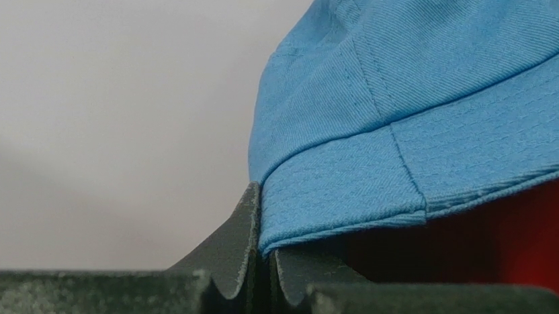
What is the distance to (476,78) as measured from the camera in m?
0.12

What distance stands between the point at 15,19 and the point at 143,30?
0.14m

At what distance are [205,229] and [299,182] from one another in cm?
47.9

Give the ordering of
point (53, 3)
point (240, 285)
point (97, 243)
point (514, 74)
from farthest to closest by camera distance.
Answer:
point (97, 243) → point (53, 3) → point (514, 74) → point (240, 285)

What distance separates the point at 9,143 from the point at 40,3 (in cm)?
16.2

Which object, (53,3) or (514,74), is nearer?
(514,74)

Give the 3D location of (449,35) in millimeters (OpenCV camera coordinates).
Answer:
(50, -36, 129)

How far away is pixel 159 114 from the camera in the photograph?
0.53 meters

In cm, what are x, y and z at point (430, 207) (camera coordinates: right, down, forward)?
(3.3, 1.1, 9.8)

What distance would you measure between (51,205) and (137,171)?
0.353 ft

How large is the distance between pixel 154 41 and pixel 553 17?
457 mm

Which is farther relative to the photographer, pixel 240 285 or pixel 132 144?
pixel 132 144

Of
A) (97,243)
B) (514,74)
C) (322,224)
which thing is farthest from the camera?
(97,243)

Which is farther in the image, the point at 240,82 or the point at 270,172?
the point at 240,82

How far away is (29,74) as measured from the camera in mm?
476

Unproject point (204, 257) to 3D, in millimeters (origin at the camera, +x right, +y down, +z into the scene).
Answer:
(-15, 20, 87)

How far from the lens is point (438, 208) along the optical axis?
0.10 m

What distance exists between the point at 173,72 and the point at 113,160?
129 millimetres

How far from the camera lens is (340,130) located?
0.416ft

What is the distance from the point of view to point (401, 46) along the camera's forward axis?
129 millimetres

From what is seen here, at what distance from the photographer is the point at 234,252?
0.298 ft

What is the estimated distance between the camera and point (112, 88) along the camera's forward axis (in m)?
0.51

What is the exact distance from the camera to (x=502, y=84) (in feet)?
0.39
